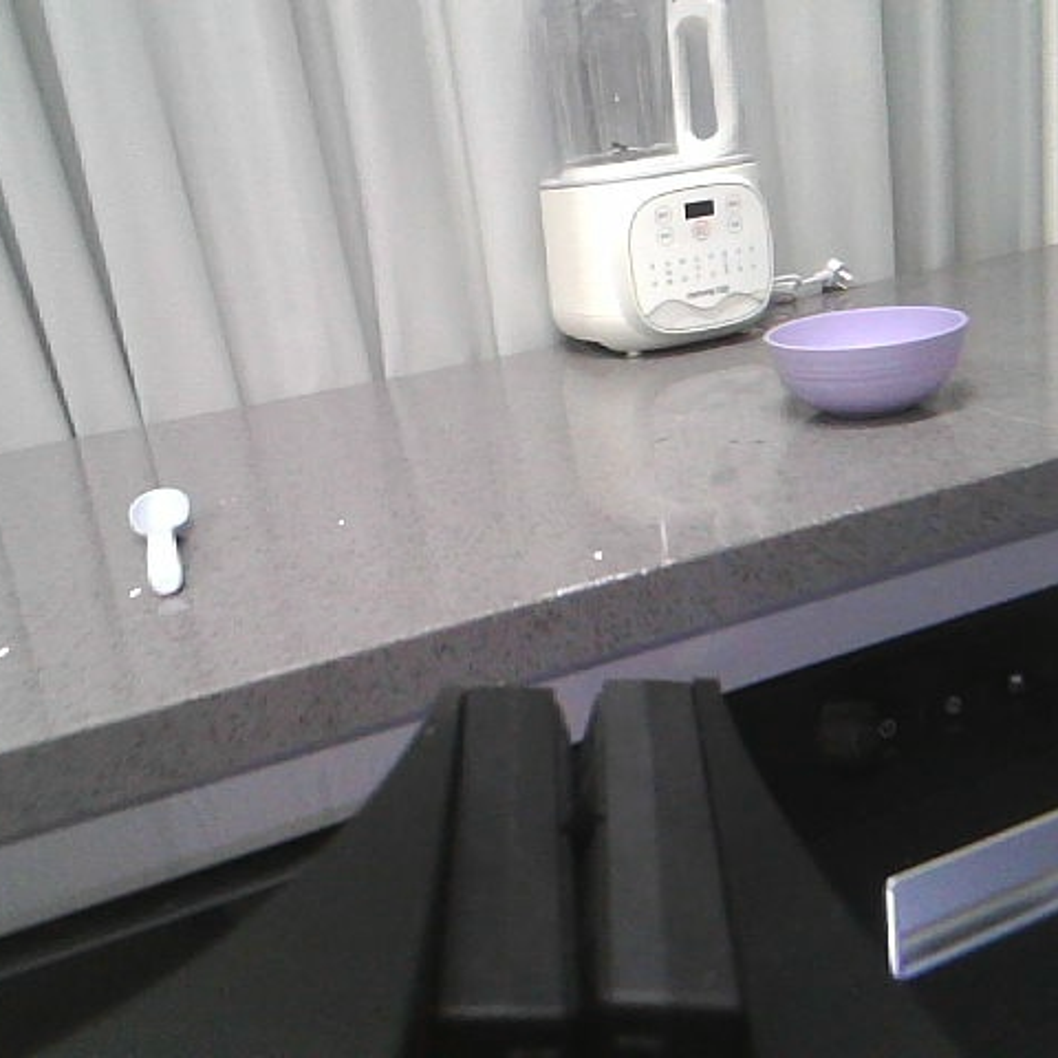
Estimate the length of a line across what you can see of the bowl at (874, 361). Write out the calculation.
True size: about 11.8 cm
Opposite edges: (774, 361), (955, 361)
Size in the image = 955 - 774 = 181 px
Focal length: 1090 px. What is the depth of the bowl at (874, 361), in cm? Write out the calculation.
Depth = focal length * true size / size in the image = 1090 * 11.8 / 181 = 71.1 cm
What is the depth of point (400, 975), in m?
0.071
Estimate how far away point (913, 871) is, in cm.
68.4
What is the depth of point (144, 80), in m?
1.003
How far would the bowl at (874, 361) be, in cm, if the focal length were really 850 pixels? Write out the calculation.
Depth = focal length * true size / size in the image = 850 * 11.8 / 181 = 55.4 cm
